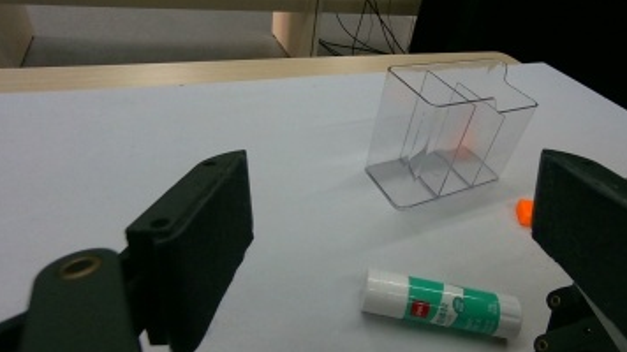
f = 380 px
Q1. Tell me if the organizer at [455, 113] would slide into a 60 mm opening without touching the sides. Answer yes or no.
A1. No

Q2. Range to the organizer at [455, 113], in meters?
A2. I'd estimate 0.271 m.

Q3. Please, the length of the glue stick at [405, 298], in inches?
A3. close to 3.7 in

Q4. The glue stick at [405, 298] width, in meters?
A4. Just about 0.024 m.

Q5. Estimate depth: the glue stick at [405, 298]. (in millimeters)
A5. 226 mm from the camera.

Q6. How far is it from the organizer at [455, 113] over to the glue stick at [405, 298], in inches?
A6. Best guess: 5.0 in.

